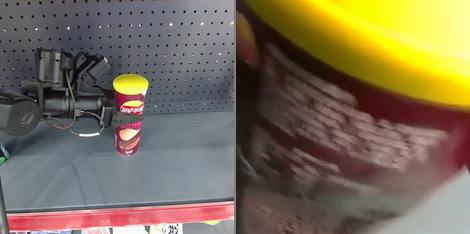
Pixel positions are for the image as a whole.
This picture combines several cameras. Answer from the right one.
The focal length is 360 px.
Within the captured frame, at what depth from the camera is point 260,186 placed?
9.3cm

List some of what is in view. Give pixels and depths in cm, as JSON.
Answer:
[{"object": "can", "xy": [364, 123], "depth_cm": 5.9}]

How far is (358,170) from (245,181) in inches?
1.65

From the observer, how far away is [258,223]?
11.7 centimetres

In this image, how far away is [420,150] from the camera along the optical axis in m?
0.066

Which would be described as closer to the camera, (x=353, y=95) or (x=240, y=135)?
(x=353, y=95)

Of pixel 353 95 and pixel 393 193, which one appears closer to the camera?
pixel 353 95

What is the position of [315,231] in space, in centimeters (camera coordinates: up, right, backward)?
(-3.3, -1.1, -10.5)

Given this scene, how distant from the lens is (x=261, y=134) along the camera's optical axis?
7.3 centimetres

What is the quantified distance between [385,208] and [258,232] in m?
0.058

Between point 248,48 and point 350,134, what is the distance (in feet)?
0.073

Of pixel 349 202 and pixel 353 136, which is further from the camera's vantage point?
pixel 349 202

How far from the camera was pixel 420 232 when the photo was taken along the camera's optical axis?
0.801 ft

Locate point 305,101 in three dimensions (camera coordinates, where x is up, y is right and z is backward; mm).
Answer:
(2, -8, -58)

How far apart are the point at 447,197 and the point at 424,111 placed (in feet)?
0.723

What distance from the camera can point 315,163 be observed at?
72mm

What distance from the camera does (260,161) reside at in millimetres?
83

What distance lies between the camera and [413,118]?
57mm
